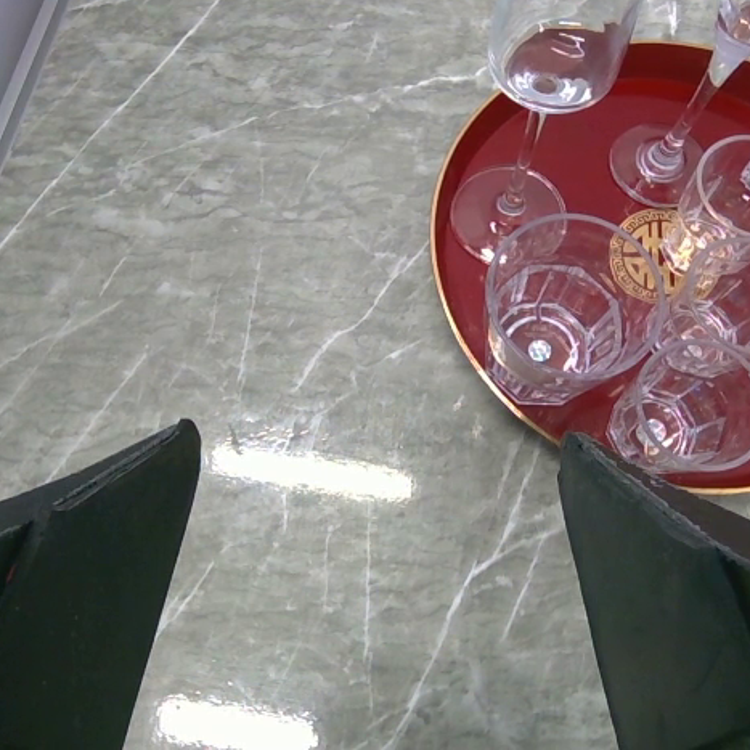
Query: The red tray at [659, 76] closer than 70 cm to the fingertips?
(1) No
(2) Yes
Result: (2) Yes
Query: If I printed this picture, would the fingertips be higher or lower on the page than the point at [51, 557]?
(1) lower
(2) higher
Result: (2) higher
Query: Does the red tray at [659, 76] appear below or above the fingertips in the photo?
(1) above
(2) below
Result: (1) above
